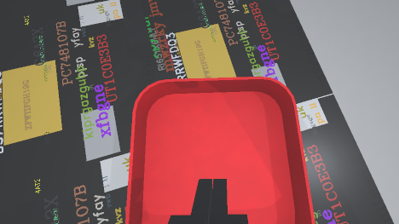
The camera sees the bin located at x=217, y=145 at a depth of 12.7 inches.
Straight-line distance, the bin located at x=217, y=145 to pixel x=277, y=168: 3.7 inches.
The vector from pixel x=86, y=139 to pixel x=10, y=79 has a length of 6.3 inches.
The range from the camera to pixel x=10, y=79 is 14.5 inches.
